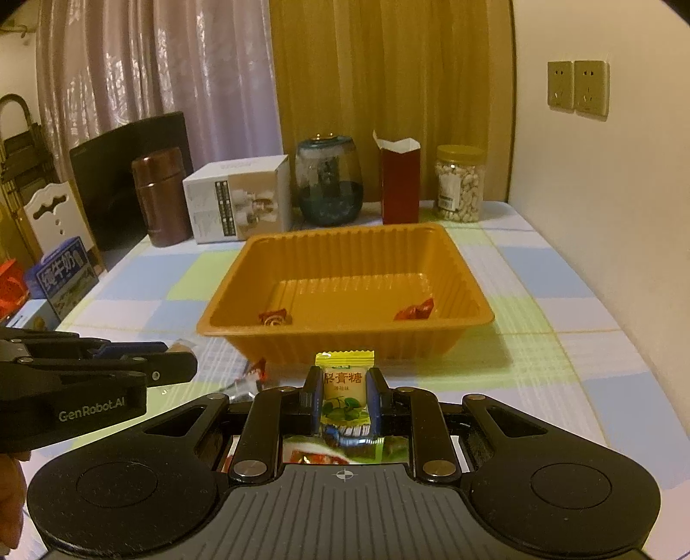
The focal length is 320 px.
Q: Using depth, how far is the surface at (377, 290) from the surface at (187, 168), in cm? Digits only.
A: 89.1
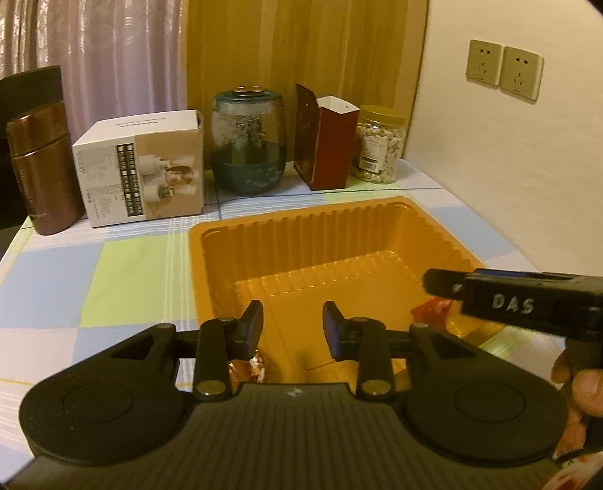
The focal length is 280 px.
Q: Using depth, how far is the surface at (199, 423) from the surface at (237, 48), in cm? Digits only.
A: 52.1
